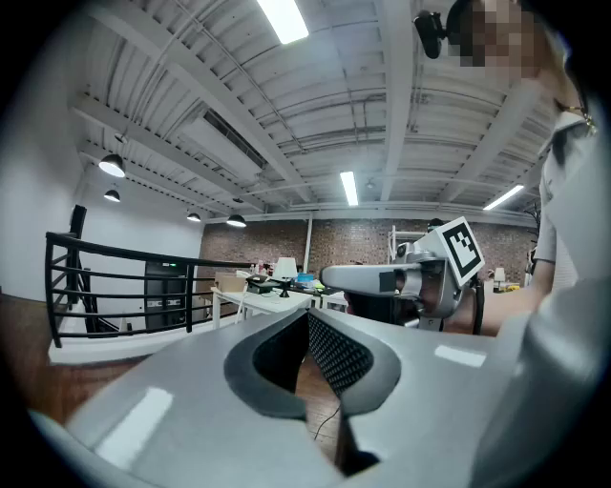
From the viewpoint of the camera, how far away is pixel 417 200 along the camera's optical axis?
337.2cm

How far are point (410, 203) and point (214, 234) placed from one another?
748.3 cm

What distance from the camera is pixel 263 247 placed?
483.9 centimetres

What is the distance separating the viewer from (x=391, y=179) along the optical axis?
89.93 inches

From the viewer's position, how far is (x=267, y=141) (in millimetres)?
1993

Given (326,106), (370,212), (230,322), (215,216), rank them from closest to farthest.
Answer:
(326,106), (230,322), (370,212), (215,216)

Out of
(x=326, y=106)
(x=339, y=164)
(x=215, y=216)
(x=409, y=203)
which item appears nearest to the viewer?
(x=326, y=106)

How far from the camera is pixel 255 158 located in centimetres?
235.1

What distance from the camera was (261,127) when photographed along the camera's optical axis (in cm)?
180.2

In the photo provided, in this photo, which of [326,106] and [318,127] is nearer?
[326,106]

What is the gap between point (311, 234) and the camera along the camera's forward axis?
426.2 cm

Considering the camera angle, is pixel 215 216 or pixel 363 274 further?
pixel 215 216

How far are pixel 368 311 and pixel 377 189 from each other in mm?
3722

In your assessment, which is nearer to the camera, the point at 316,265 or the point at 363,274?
the point at 363,274

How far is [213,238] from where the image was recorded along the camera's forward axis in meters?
6.06

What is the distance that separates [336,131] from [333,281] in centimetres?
244.5

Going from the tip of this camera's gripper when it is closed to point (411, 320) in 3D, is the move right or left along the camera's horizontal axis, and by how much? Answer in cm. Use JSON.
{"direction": "right", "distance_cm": 11.3}

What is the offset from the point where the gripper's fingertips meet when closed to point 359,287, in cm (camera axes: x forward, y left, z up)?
(2.0, -4.3, 0.7)

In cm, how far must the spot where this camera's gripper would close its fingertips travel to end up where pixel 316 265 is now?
397.5

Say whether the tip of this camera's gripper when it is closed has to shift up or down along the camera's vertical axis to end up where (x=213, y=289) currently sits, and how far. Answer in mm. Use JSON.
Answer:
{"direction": "down", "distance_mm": 416}

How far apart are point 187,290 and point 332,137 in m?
2.89

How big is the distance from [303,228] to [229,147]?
2.99 meters

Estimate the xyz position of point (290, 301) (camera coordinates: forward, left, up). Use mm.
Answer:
(1135, 127, -517)

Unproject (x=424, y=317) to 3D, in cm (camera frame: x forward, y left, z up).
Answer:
(11.9, -12.8, -8.5)

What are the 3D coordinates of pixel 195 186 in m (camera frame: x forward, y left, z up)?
(3.841, 3.575, 1.719)

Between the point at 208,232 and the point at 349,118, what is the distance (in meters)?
7.28

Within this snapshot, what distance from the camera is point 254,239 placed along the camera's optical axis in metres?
5.07
